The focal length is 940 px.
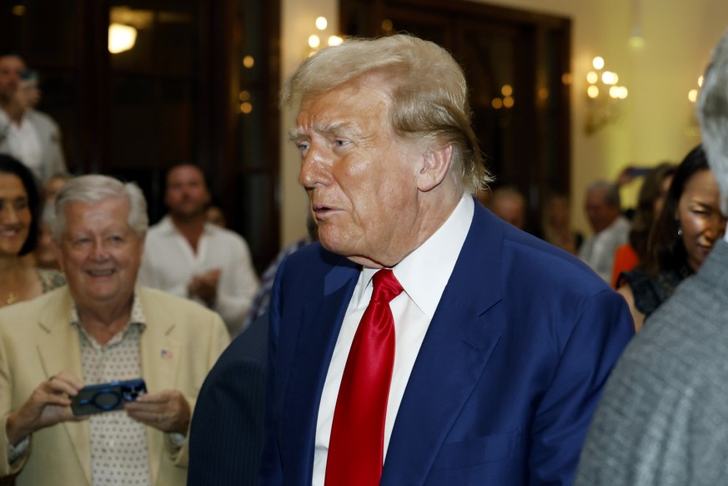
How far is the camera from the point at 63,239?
9.29 ft

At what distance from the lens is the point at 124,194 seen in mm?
2855

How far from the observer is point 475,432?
1520 millimetres

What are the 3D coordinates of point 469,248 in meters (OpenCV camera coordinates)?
(0.19, 0.01, 1.67)

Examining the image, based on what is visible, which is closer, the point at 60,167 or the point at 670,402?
the point at 670,402

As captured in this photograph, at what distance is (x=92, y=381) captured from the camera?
2711mm

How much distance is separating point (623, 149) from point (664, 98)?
83cm

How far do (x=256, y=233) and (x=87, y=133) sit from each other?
1.70 metres

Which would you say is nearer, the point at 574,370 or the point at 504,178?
the point at 574,370

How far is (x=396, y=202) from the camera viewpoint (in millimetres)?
1664

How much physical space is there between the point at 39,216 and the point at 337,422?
2191 mm

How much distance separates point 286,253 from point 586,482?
3567mm

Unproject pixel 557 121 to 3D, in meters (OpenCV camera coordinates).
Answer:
(2.20, -1.38, 10.71)

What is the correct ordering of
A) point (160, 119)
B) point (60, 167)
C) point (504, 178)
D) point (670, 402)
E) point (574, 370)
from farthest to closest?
point (504, 178) → point (160, 119) → point (60, 167) → point (574, 370) → point (670, 402)

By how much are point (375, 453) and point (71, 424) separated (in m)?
1.31

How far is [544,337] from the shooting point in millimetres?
1526

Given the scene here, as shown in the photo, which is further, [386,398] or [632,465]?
[386,398]

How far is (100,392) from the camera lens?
8.02 feet

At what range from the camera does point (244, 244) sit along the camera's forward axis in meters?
6.24

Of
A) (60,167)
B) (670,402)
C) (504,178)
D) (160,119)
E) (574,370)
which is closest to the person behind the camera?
(670,402)

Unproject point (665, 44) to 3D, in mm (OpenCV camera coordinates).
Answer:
(3679, -2420, 11492)

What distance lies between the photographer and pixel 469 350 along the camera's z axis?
1.57 meters

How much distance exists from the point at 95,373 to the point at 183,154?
202 inches
